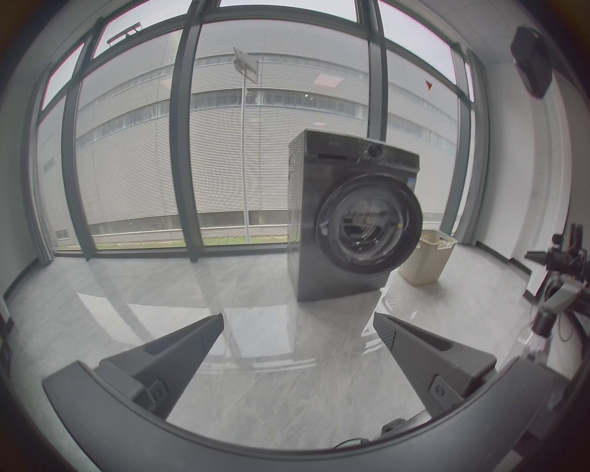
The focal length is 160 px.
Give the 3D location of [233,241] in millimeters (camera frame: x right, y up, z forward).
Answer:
(-520, -46, 1309)

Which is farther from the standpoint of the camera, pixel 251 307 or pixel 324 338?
pixel 251 307

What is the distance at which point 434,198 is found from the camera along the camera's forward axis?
1.494m

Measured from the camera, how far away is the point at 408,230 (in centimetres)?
61.1

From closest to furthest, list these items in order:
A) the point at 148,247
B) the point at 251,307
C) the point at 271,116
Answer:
the point at 251,307
the point at 271,116
the point at 148,247

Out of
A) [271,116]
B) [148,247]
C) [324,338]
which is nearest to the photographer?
[324,338]

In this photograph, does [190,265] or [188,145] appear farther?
[190,265]

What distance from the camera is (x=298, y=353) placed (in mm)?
579

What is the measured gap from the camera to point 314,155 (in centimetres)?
52.8

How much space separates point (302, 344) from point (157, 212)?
1.424 meters

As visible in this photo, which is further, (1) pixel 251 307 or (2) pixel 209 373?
(1) pixel 251 307

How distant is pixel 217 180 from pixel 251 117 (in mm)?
521

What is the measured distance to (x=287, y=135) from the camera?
103.6 centimetres

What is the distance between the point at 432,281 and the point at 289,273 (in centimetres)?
109.8

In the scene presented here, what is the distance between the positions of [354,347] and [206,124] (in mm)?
1592

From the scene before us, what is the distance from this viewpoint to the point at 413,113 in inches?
40.56

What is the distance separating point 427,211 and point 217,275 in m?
2.266

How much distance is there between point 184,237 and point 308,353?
1117mm

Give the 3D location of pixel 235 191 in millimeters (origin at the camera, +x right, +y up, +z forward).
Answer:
(-442, 334, 1147)

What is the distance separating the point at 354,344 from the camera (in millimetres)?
612

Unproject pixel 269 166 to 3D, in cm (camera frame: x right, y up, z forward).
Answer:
(-18.3, 51.1, 111.4)

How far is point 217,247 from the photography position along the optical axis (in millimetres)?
1269

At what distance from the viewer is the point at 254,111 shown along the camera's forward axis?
925 millimetres
